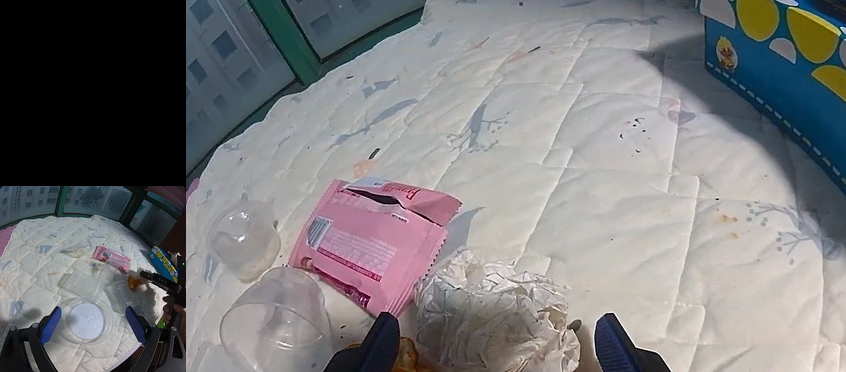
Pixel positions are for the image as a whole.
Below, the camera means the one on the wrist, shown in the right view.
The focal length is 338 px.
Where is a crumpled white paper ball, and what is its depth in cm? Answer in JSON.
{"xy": [498, 330], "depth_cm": 10.1}
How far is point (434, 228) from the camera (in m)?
0.179
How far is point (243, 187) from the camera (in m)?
0.342
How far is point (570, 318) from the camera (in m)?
0.139
